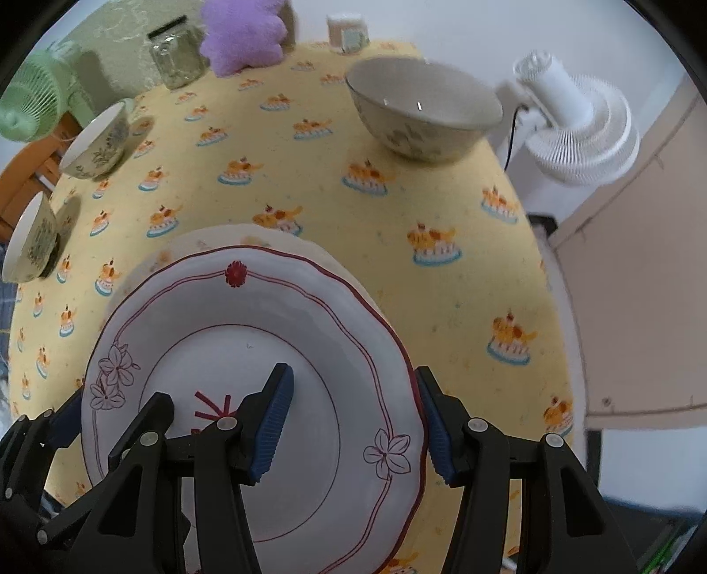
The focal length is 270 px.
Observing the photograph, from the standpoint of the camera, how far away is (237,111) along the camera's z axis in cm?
24.1

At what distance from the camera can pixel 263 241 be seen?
0.445 ft

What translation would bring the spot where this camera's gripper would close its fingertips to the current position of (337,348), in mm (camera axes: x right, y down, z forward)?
(-7, -17, -14)

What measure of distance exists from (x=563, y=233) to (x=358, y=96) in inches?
47.50

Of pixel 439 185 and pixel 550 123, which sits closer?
pixel 439 185

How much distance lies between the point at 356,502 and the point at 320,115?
31.1 cm

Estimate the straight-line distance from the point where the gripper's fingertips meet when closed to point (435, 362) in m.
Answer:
0.060

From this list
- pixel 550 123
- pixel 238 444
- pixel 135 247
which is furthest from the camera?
pixel 550 123

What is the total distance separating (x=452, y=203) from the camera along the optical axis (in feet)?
0.647

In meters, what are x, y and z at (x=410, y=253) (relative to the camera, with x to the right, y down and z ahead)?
(0.040, -0.034, 0.183)

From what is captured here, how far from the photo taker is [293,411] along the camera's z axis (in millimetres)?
121

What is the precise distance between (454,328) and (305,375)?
9.9cm

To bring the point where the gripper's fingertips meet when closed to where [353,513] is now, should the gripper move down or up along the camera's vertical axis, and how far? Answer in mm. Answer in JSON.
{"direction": "down", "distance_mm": 51}

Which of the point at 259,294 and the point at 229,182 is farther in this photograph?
the point at 229,182

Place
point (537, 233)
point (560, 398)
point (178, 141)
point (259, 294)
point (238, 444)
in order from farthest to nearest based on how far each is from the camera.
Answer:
point (537, 233), point (178, 141), point (560, 398), point (259, 294), point (238, 444)

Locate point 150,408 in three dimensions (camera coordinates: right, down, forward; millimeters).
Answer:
(-93, 49, 94)

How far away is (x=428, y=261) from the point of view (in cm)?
18.1

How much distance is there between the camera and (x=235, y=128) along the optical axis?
23.0 centimetres

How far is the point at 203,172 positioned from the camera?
0.690 ft

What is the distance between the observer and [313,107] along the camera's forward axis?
237mm

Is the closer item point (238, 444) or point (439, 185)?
point (238, 444)

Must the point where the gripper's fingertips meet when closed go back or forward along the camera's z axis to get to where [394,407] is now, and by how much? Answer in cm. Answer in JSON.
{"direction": "back", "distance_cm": 3.0}

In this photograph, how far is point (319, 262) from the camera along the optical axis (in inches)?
4.99

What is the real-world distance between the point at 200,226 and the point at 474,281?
214 millimetres

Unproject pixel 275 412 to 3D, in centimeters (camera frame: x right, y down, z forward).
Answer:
(-2.8, 4.0, 9.2)

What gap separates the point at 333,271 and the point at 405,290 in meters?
0.068

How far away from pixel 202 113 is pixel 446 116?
0.953 ft
